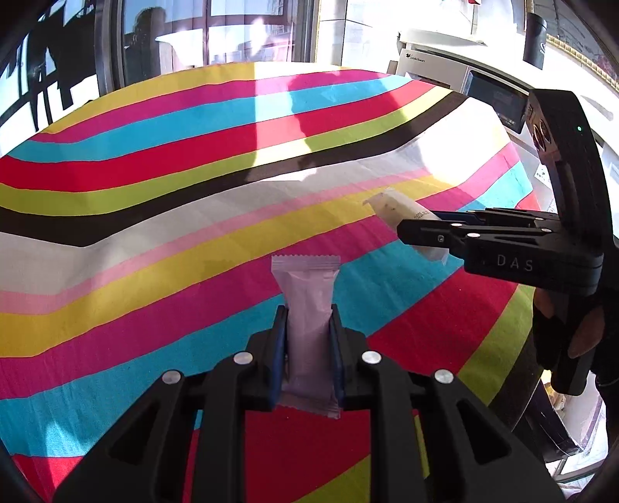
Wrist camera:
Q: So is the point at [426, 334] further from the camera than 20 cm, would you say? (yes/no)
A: No
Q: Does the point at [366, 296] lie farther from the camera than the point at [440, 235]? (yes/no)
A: Yes
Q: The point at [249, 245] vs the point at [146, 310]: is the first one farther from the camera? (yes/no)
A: Yes
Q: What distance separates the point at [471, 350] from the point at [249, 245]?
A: 21.7 cm
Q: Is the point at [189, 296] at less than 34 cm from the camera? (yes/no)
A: Yes
